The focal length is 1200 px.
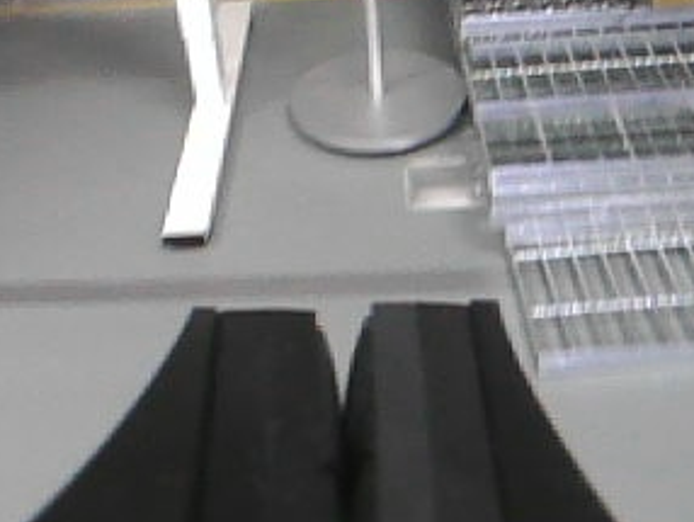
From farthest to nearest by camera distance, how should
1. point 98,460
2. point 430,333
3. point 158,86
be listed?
point 158,86 > point 430,333 > point 98,460

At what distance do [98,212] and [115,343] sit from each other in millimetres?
272

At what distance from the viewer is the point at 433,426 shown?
0.118 metres

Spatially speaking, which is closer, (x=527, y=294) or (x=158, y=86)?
(x=527, y=294)

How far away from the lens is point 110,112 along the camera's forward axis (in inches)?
74.05

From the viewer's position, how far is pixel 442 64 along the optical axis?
1.875m

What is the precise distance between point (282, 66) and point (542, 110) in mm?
574

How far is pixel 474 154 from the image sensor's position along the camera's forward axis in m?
1.712

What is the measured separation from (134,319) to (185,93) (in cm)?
52.9

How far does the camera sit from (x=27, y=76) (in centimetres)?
198.9

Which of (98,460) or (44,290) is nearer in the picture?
(98,460)

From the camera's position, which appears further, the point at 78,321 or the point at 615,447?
the point at 78,321

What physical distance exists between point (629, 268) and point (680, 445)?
264mm

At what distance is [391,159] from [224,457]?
5.316 ft

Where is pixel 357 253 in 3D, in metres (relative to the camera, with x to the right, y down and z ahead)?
(0.014, -0.010, 1.569)

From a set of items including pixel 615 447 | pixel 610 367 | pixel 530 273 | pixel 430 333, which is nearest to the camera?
pixel 430 333

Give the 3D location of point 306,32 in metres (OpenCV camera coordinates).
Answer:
(-0.069, -0.392, 2.034)

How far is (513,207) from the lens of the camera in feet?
4.887

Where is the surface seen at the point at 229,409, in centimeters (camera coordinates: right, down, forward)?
(-1.1, 1.4, 12.0)

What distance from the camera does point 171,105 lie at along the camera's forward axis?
6.168ft

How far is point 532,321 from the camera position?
4.698 feet

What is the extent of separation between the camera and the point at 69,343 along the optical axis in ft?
4.864

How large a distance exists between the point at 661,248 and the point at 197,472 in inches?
56.96
